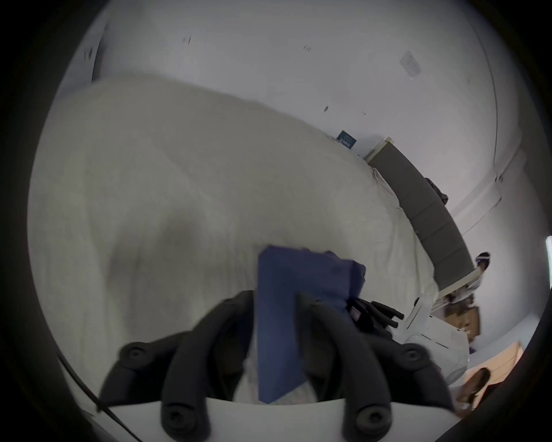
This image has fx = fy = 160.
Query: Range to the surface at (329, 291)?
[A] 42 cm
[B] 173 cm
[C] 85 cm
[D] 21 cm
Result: [D] 21 cm
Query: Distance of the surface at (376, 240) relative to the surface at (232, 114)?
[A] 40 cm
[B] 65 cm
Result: [B] 65 cm
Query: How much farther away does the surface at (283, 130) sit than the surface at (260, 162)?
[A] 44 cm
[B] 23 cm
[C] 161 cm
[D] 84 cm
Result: [B] 23 cm
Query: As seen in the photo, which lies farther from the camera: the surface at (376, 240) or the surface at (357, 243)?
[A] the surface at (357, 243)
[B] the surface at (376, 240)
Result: [B] the surface at (376, 240)
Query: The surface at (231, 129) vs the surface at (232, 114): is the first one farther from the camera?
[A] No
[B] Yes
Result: [A] No
